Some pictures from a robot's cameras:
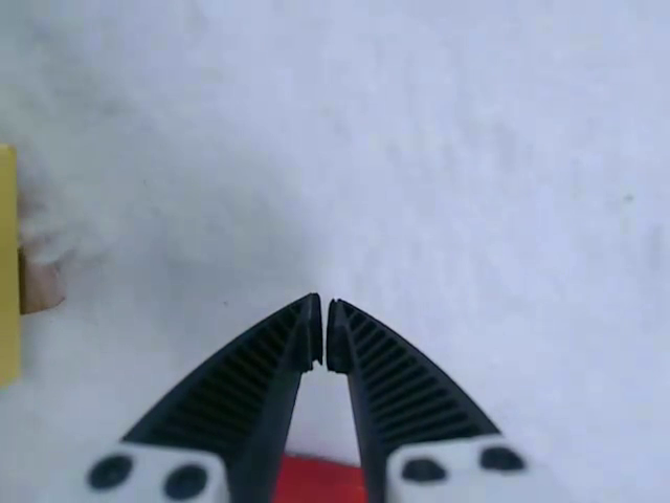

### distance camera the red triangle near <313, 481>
6.1 inches.

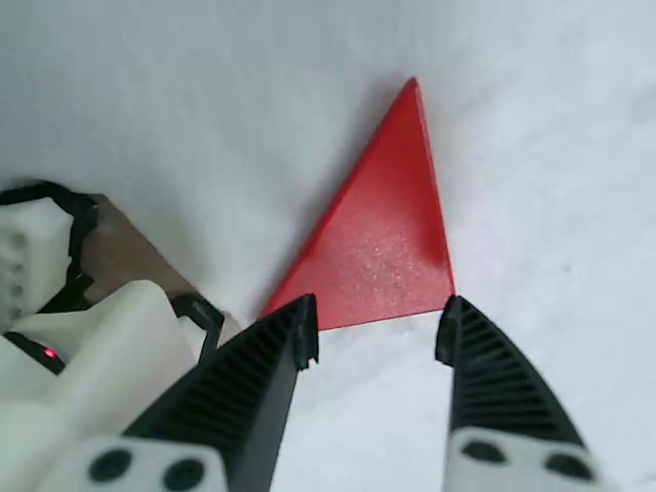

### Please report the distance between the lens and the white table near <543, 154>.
5.1 inches.

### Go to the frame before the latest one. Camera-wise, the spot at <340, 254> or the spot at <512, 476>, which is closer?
The spot at <512, 476>.

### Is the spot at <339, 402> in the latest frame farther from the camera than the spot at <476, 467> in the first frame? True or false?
True.

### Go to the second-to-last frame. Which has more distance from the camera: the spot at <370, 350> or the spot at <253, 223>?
The spot at <253, 223>.

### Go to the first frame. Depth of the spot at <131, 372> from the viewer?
5.9 inches.

